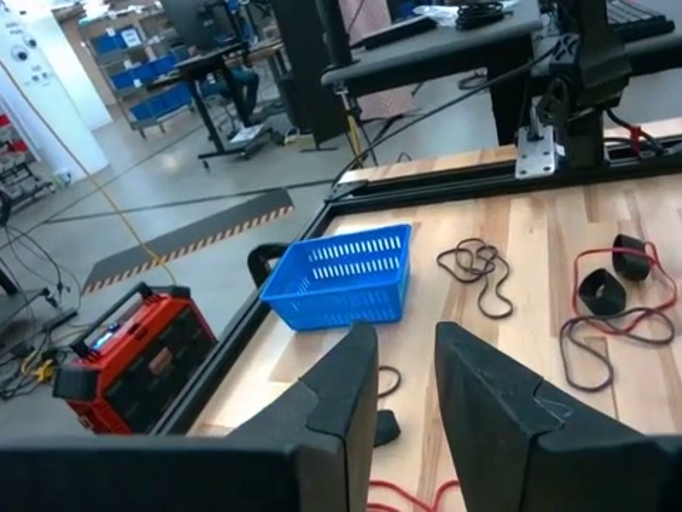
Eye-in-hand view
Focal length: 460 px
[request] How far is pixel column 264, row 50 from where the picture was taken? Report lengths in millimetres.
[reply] Pixel column 264, row 50 sits about 4086 mm away.
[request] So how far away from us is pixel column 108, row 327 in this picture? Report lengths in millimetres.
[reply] Somewhere near 1636 mm.
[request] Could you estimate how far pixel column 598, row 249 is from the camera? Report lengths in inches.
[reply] I'd say 18.0 in.
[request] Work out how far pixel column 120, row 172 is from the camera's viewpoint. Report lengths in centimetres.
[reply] Close to 532.8 cm.
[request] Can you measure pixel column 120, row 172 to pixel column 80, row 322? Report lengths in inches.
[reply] My estimate is 122.5 in.
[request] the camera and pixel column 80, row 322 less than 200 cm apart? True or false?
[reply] false
